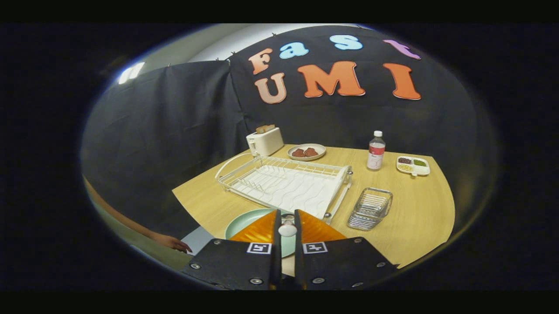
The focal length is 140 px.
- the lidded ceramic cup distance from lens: Lidded ceramic cup not visible
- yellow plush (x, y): No yellow plush visible
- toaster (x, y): (264, 141)
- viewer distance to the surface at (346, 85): 552 millimetres
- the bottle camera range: 423 millimetres
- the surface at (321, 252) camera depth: 63 millimetres
